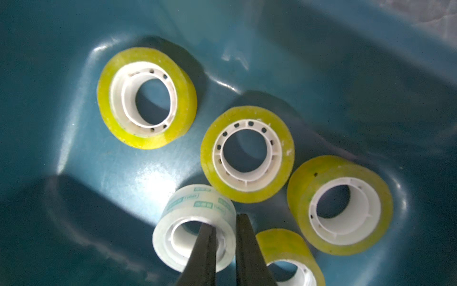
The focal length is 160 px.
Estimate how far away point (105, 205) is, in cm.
11.2
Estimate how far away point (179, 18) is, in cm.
8.4
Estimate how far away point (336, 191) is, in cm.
9.8
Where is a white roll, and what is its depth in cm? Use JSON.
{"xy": [196, 203], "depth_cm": 8.8}
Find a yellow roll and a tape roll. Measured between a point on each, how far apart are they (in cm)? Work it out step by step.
Yellow roll: pixel (250, 187), depth ~ 8.6 cm
Tape roll: pixel (138, 64), depth ~ 8.3 cm
Difference in the image plane ~ 8.4 cm
Depth difference = 8.6 - 8.3 = 0.3 cm
Straight-line distance = sqrt(difference in the image plane**2 + depth difference**2) = sqrt(8.4**2 + 0.3**2) = 8.4 cm
